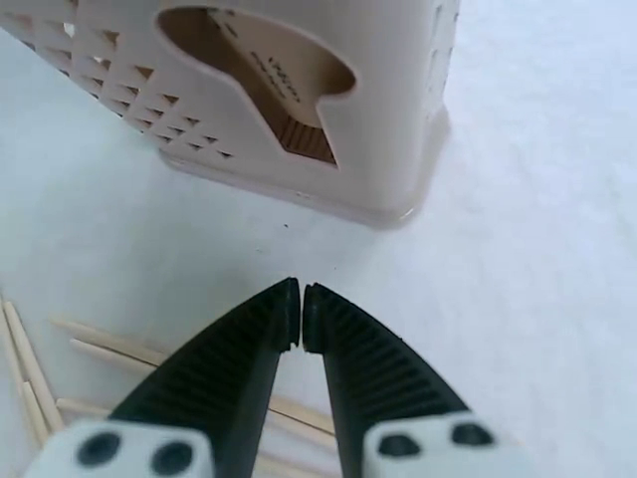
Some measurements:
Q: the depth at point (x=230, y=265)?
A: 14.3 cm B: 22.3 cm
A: B: 22.3 cm
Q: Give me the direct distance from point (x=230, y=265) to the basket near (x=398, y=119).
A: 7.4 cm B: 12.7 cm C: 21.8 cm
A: B: 12.7 cm
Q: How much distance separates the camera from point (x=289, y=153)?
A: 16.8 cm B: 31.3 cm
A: A: 16.8 cm
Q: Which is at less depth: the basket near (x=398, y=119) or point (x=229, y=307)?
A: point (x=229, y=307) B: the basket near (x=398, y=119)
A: B: the basket near (x=398, y=119)
